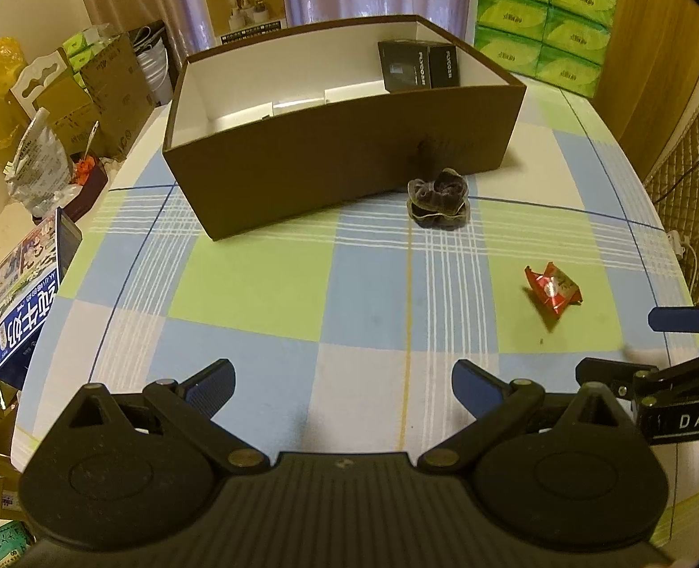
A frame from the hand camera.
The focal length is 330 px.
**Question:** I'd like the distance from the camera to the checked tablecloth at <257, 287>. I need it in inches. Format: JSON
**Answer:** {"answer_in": 11}

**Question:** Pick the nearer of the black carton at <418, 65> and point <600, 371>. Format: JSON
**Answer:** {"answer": "point <600, 371>"}

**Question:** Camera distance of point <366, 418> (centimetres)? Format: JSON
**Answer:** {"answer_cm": 23}

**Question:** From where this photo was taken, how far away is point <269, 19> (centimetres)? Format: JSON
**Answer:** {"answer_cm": 43}

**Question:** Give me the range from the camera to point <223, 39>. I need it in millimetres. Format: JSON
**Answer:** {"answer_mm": 432}

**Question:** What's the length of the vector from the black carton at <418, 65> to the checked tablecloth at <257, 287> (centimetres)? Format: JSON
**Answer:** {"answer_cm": 32}

